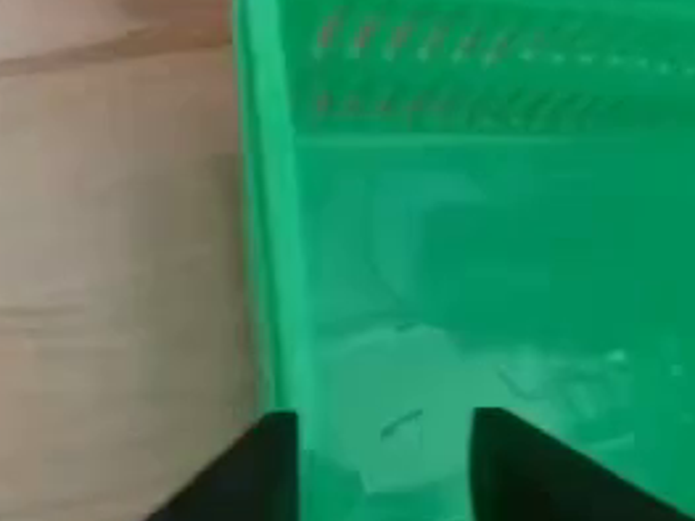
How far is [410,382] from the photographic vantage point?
17.8cm

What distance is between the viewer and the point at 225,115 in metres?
0.18

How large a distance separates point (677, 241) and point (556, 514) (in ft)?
0.48

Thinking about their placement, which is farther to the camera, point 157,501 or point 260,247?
point 157,501

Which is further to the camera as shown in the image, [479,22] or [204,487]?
[479,22]

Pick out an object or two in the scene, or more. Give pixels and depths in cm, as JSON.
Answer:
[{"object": "green basket", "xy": [611, 268], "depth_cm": 20.2}]

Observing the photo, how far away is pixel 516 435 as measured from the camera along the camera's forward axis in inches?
3.83

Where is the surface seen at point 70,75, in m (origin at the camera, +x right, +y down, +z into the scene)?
(-0.055, -0.037, 0.170)

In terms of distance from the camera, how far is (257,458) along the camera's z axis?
0.09 metres

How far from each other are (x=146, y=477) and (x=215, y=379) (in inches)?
0.90

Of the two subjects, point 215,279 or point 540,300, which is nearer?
point 215,279

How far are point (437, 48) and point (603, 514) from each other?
0.10m

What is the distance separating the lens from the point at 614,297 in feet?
0.66

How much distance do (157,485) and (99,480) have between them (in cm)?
1.1

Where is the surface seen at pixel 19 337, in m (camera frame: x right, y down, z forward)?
(-0.061, 0.014, 0.157)

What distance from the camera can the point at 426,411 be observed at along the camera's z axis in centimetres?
17.8

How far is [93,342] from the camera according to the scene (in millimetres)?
162

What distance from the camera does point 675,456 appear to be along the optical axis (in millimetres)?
197
